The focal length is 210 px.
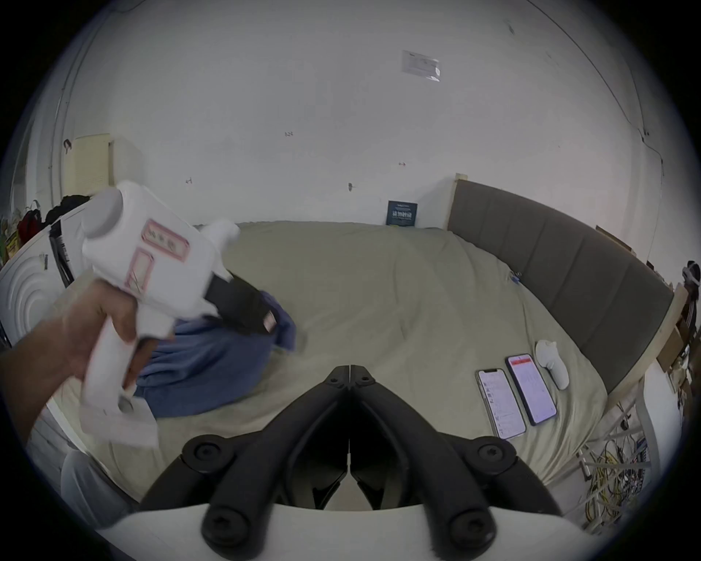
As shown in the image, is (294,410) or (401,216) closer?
(294,410)

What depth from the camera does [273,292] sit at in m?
0.48

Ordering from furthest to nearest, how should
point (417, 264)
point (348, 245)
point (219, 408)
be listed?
point (348, 245), point (417, 264), point (219, 408)

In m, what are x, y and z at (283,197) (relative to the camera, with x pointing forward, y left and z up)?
(1.032, 0.368, 0.457)

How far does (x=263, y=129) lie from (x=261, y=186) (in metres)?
0.32

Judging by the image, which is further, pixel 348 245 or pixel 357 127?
pixel 357 127

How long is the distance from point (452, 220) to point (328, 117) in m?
0.86

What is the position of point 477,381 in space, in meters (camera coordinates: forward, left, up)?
(0.298, -0.226, -0.181)

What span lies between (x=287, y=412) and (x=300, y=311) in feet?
1.22

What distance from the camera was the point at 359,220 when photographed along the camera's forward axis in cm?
113.9

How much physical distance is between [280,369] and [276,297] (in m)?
0.20

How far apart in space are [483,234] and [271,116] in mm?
1175

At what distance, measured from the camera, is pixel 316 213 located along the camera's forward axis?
110.0 cm

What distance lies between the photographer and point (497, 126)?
0.83m

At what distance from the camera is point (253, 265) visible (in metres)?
0.58

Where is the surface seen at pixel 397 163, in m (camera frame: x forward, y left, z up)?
(0.986, -0.250, 0.636)

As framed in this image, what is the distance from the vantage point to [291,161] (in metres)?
0.94

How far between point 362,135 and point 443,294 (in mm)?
898

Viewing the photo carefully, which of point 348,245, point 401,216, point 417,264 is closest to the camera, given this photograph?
point 417,264

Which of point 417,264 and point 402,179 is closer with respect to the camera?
point 417,264

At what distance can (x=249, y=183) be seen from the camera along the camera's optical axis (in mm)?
972

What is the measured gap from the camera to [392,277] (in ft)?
1.85

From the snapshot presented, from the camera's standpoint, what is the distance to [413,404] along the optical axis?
0.27m
